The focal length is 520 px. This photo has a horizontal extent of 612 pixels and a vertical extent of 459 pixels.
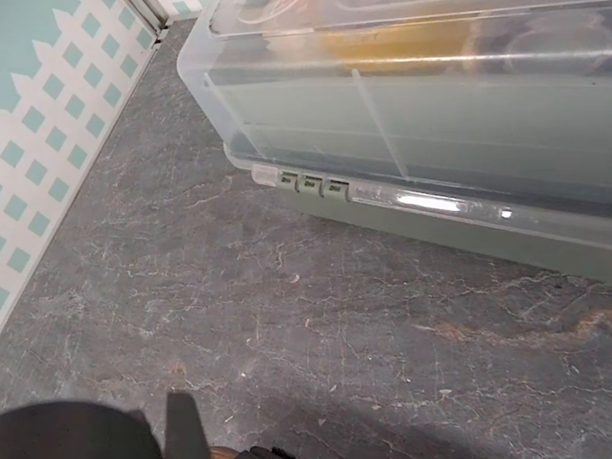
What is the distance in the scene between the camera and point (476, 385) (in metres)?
0.413

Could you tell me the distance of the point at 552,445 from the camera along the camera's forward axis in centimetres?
38.5

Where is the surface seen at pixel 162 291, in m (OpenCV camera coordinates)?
(-0.158, 0.064, 0.562)

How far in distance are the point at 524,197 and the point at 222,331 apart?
0.284 meters

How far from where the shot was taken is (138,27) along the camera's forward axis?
2.802 feet

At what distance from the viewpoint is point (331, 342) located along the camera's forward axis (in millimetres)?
464

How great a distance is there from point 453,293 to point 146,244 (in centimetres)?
33.3

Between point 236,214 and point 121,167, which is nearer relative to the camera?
point 236,214

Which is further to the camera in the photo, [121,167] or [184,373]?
[121,167]

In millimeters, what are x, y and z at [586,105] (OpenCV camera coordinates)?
(116, -53, 271)

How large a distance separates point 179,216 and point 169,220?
0.59 inches

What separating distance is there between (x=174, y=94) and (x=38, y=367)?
1.277 feet

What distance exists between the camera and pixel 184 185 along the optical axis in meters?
0.625

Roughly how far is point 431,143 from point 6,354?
1.915 ft

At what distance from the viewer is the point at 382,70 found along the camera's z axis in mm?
300

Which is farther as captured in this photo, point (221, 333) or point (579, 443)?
point (221, 333)

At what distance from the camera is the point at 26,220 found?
2.417 ft

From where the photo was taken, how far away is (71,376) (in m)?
0.561

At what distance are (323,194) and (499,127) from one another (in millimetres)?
123

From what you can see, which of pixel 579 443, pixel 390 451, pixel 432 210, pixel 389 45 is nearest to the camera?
pixel 389 45

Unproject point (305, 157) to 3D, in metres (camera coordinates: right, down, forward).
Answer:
(-0.004, -0.050, 0.393)

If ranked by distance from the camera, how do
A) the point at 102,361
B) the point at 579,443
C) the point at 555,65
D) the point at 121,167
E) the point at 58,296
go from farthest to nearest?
the point at 121,167
the point at 58,296
the point at 102,361
the point at 579,443
the point at 555,65

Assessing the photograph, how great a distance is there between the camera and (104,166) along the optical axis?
71.8cm
